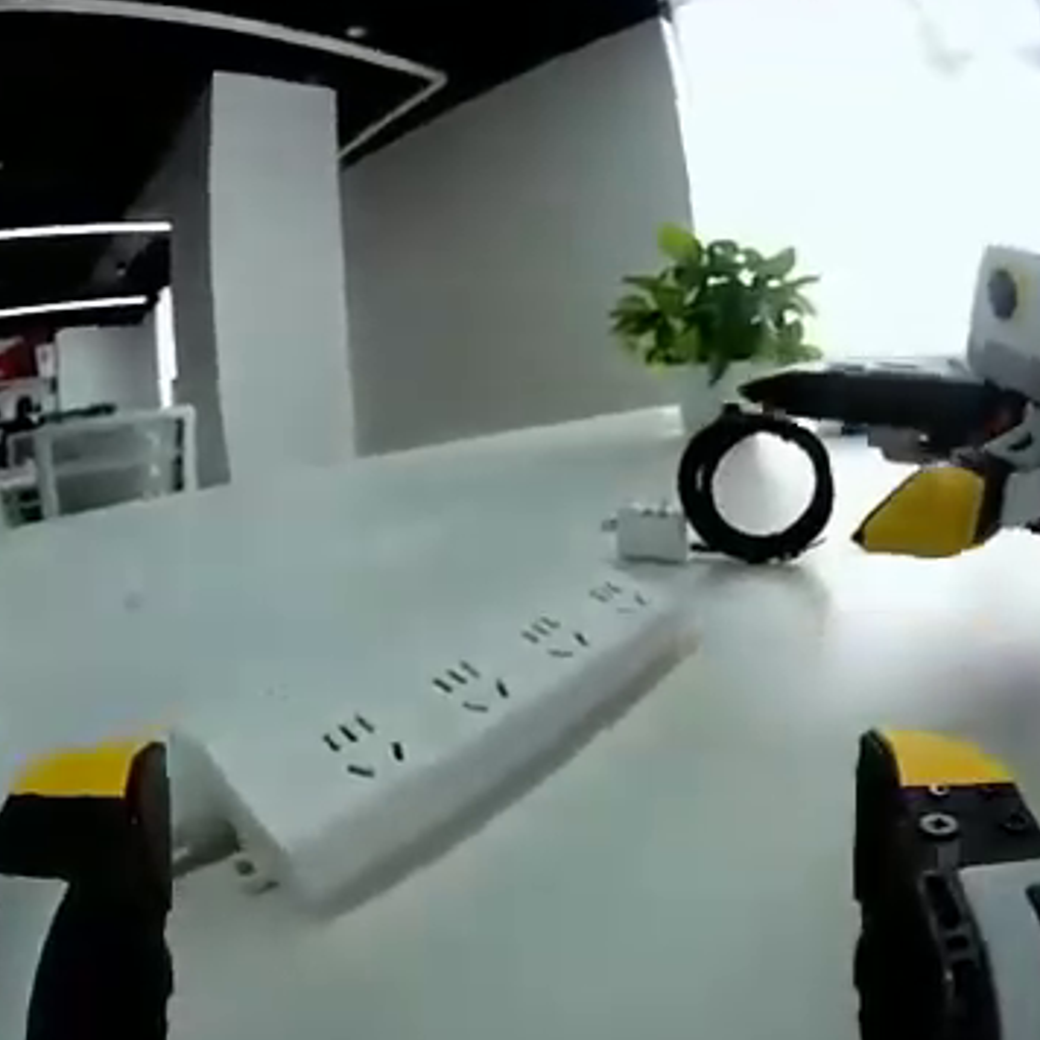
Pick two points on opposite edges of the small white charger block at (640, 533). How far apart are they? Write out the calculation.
True size ≈ 4.8 cm
Endpoints: (614, 533), (687, 533)
Apparent size = 687 − 614 = 73 px
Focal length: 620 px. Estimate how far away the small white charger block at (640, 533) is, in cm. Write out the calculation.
Depth = focal length × true size / apparent size = 620 × 4.8 / 73 = 40.8 cm
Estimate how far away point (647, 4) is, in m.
2.140
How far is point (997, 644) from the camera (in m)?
0.196
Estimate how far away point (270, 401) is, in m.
2.434
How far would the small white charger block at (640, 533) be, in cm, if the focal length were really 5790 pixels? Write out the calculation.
Depth = focal length × true size / apparent size = 5790 × 4.8 / 73 = 380.7 cm
